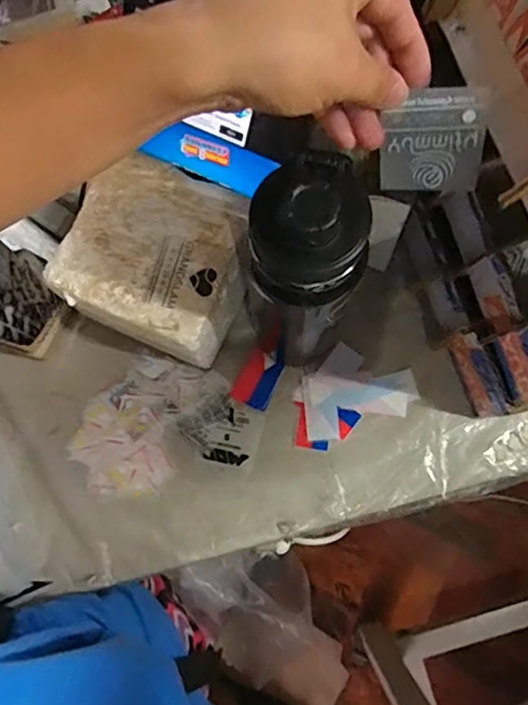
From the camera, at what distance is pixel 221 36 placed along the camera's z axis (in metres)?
0.235

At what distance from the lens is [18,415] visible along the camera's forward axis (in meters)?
0.556

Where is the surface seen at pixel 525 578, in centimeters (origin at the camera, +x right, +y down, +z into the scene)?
(52.8, 45.6, 115.4)

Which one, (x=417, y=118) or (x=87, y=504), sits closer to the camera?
(x=417, y=118)

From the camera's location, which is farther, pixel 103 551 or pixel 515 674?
pixel 515 674

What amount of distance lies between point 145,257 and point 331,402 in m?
0.220

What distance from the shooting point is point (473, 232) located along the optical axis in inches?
18.06

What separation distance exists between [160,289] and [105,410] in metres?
0.161

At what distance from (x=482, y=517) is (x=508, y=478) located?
0.707m

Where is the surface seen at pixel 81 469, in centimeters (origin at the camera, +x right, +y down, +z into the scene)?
(-17.3, 11.0, 54.0)

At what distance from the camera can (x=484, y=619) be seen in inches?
38.84

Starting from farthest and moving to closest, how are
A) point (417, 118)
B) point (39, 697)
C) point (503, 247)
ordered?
point (503, 247)
point (417, 118)
point (39, 697)

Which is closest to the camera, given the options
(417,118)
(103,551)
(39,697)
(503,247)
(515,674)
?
(39,697)

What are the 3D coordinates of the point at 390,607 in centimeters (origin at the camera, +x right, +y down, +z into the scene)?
(25.5, 51.4, 115.4)

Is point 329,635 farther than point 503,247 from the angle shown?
Yes

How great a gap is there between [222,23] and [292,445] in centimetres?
37.6

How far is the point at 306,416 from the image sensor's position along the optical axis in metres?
0.542

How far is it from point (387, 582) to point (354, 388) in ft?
2.547

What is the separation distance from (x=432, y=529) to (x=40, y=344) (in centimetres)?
93.8

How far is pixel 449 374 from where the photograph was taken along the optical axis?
22.36 inches

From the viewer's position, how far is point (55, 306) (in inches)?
19.90

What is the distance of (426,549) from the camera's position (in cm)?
117.9

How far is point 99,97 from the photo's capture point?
0.794 ft
